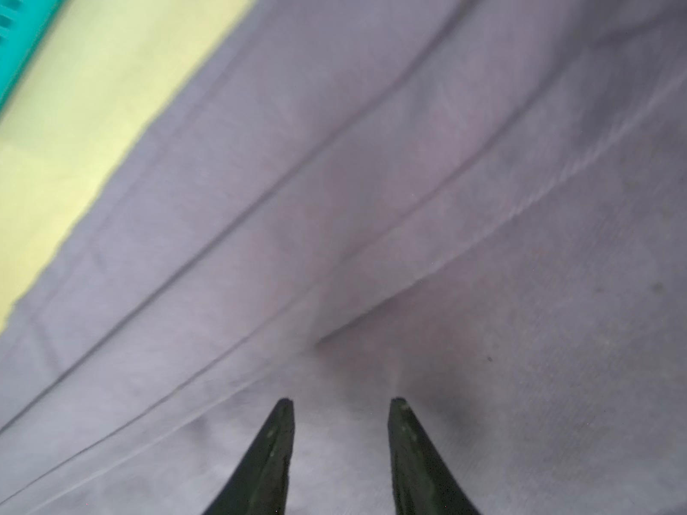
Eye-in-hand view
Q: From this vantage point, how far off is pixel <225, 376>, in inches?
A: 5.5 in
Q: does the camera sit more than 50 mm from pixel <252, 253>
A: Yes
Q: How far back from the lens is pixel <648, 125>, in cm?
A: 8.5 cm
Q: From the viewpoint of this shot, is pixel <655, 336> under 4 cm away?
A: No
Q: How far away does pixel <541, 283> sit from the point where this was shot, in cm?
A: 9.7 cm
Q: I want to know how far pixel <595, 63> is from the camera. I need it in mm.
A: 88 mm
